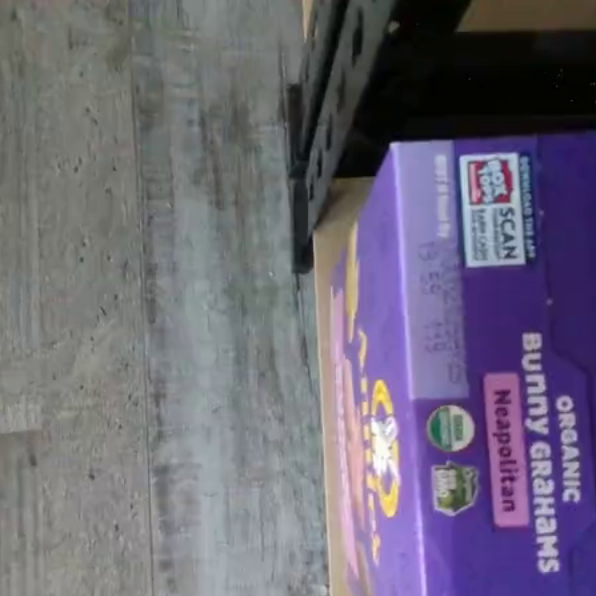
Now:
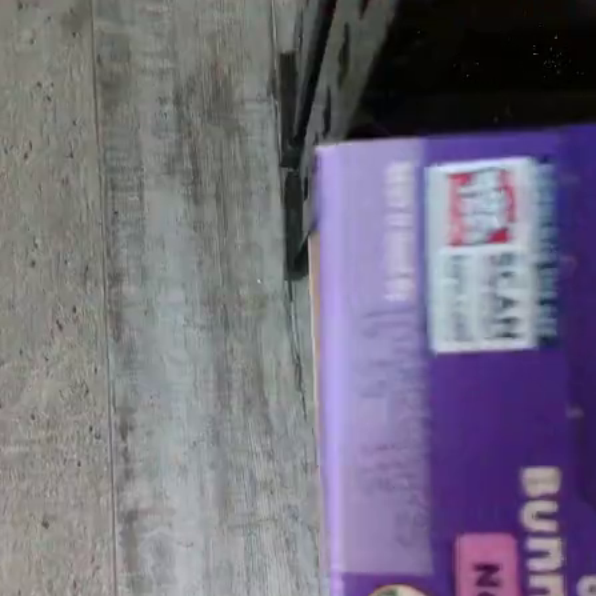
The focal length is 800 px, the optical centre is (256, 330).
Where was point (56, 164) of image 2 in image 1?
[101, 176]
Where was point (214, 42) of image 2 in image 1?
[233, 75]
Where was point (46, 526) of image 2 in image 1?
[92, 478]
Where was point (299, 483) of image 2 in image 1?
[305, 443]
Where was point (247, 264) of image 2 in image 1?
[261, 260]
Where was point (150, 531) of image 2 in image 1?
[179, 482]
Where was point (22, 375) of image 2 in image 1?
[72, 352]
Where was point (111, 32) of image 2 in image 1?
[147, 66]
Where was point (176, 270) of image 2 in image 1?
[201, 264]
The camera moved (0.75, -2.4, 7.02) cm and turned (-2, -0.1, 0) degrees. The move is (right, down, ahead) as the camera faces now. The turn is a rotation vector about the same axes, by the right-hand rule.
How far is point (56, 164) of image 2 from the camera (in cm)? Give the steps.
Same point in image 1: (101, 176)
Lens distortion: small
With the camera's turn undone = (101, 176) rotated by (2, 0.1, 0) degrees = (101, 147)
Parallax in x = 101 - 56 = 45 px
Pixels from centre = 101 - 256 = -155 px
Depth = (focal length * move right - pixels from centre * move ahead) / parallax = (800 * 0.75 - (-155) * 7.02) / 45 = (600 - (-1088.1)) / 45 = 1688.1 / 45 = 37.5 cm
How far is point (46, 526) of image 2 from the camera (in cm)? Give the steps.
Same point in image 1: (92, 478)
Lens distortion: small
With the camera's turn undone = (92, 478) rotated by (2, 0.1, 0) degrees = (94, 449)
Parallax in y = 449 - 526 = -77 px
Pixels from centre = 449 - 330 = 119 px
Depth = (focal length * move down - pixels from centre * move ahead) / parallax = (800 * (-2.4) - 119 * 7.02) / (-77) = (-1920 - 835.38) / (-77) = -2755.38 / (-77) = 35.8 cm
